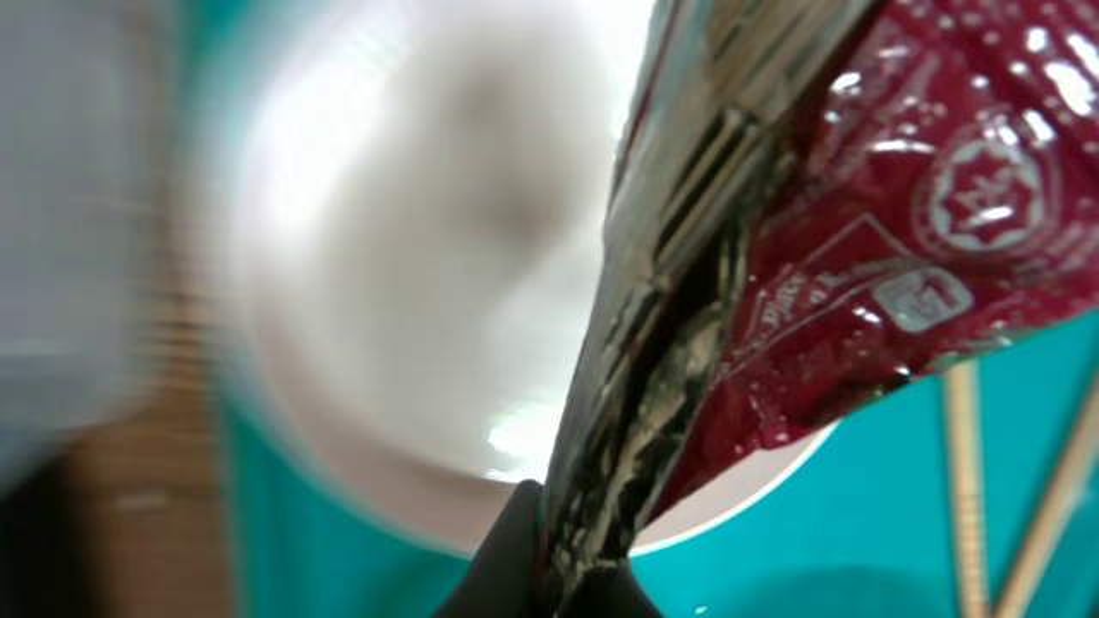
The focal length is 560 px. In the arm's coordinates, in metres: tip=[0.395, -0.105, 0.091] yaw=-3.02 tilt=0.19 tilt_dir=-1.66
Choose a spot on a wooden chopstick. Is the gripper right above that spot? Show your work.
Wooden chopstick: pixel (1032, 563)
Spot straight below the gripper: (537, 337)
Error right in the picture ≈ 0.193 m
Error up in the picture ≈ -0.093 m
Picture right, in the arm's axes = (cos(yaw), sin(yaw)) = (cos(-3.02), sin(-3.02)) = (-0.993, -0.121)
Picture up, in the arm's axes = (-sin(yaw), cos(yaw)) = (0.121, -0.993)
Move = error right · picture right + error up · picture up = 0.193 · (-0.993, -0.121) + (-0.093) · (0.121, -0.993) = (-0.203, 0.069) m
Goal = tip + move = (0.395, -0.105) + (-0.203, 0.069) = (0.192, -0.036) m
Length of the move = √((-0.203)² + 0.069²) = 0.214 m
Lined up (within 0.02 m)? 0.214 ≥ 0.02, so no
